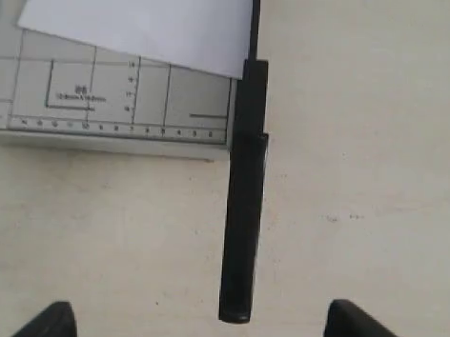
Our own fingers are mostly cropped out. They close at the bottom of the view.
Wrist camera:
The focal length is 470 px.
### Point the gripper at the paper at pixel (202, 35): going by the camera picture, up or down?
up

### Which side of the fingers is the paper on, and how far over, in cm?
right 0.3 cm

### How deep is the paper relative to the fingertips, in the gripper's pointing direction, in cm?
22.1 cm

